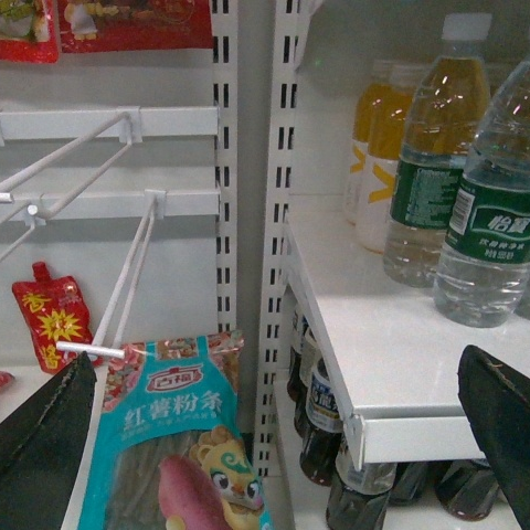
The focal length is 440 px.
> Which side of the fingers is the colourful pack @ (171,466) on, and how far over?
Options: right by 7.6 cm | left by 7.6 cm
left by 7.6 cm
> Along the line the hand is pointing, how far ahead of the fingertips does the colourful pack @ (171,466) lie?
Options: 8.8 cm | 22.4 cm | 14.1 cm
22.4 cm
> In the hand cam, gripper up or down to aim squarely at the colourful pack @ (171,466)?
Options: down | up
down
